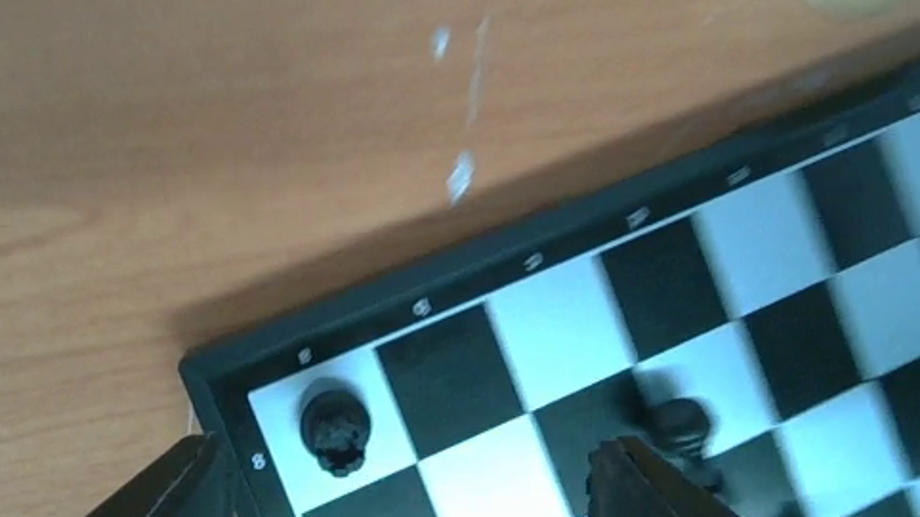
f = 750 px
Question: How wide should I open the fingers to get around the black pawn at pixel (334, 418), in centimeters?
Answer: I'd put it at 1.6 centimeters.

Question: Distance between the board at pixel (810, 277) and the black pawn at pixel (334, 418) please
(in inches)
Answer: Best guess: 5.4 inches.

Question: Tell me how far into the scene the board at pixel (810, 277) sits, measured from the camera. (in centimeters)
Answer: 20.7 centimeters.

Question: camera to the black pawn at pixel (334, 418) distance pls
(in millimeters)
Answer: It's 181 millimeters away.

